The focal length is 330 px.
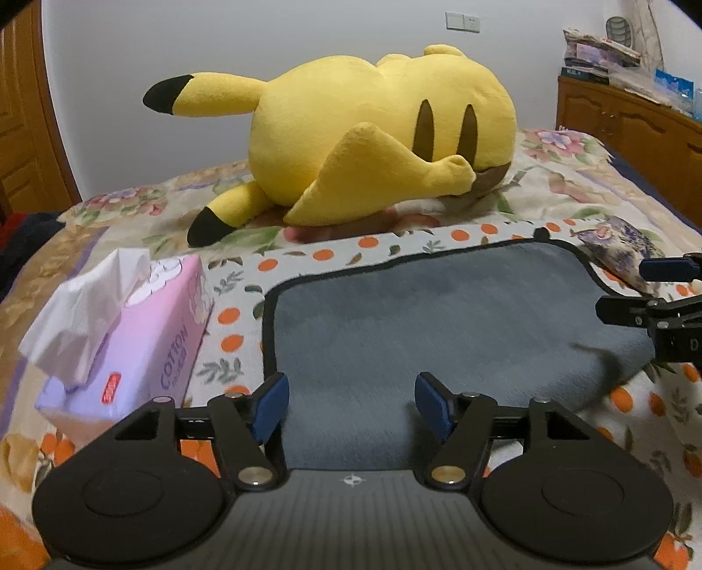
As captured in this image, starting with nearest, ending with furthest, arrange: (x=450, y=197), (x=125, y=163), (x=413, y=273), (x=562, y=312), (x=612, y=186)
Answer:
1. (x=562, y=312)
2. (x=413, y=273)
3. (x=450, y=197)
4. (x=612, y=186)
5. (x=125, y=163)

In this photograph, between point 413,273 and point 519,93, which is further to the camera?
point 519,93

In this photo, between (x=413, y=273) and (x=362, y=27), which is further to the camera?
(x=362, y=27)

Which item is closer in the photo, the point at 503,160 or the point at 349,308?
the point at 349,308

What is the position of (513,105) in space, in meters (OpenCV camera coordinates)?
(0.224, -0.281, 0.359)

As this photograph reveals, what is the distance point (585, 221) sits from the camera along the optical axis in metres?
0.36

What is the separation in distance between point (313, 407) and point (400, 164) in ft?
0.82

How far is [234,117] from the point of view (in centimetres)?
117.2

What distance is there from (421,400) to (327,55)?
1430 millimetres

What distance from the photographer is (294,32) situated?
97.1 centimetres

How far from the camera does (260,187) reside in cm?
41.1

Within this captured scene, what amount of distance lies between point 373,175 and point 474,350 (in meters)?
0.20

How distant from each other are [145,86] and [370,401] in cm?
156.8

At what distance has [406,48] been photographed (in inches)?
42.40

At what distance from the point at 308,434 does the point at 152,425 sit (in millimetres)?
83

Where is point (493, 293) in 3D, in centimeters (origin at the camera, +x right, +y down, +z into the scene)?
(11.0, -0.8, 24.2)

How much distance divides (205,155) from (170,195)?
0.87 metres

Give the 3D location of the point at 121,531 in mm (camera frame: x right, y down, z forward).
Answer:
(-40, 39, 34)

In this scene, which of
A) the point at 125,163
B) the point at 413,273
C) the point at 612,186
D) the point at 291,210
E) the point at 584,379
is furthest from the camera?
the point at 125,163

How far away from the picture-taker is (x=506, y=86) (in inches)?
47.87

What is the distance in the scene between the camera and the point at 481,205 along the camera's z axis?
449mm

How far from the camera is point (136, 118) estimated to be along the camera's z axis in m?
1.04

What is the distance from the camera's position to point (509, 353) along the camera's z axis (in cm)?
19.0
